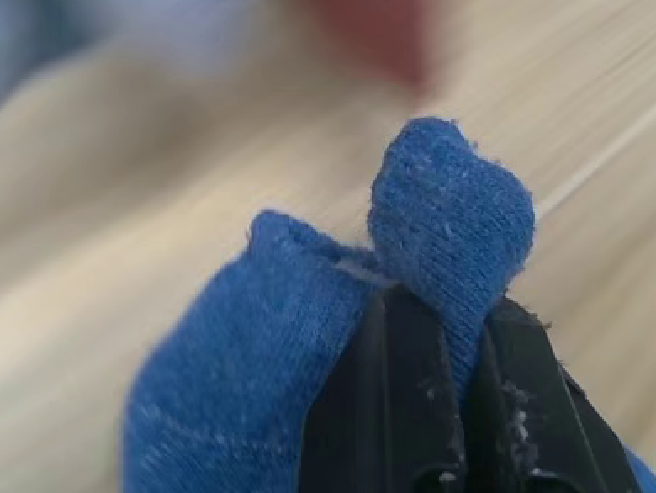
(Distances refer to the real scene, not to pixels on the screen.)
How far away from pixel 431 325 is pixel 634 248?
0.446 ft

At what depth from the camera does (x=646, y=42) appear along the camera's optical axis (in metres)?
0.241

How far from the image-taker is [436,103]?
8.10 inches

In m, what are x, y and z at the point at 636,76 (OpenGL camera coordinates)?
(0.110, 0.061, -0.231)

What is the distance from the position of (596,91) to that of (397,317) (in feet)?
0.574

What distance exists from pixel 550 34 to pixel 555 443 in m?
0.203

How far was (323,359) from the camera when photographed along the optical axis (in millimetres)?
92

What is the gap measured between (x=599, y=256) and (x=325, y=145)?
8.6 centimetres

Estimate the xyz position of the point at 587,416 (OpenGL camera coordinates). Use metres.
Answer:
(0.028, -0.019, -0.070)

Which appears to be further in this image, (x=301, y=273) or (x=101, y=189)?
(x=101, y=189)

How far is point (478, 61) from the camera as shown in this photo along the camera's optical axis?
21.9cm

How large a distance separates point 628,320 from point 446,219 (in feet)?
0.387

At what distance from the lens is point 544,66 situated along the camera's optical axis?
0.224m

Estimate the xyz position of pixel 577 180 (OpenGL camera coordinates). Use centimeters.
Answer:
(7.7, 2.0, -20.0)

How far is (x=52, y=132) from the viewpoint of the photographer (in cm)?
18.9

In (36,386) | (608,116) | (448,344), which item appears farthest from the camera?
(608,116)

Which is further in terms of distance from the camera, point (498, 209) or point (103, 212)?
point (103, 212)

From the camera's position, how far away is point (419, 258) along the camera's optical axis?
0.275ft

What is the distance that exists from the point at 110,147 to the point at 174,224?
30 mm

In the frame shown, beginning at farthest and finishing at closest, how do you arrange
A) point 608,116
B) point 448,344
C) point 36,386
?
point 608,116, point 36,386, point 448,344

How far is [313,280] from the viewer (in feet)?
0.326

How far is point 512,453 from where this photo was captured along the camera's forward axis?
0.203 feet
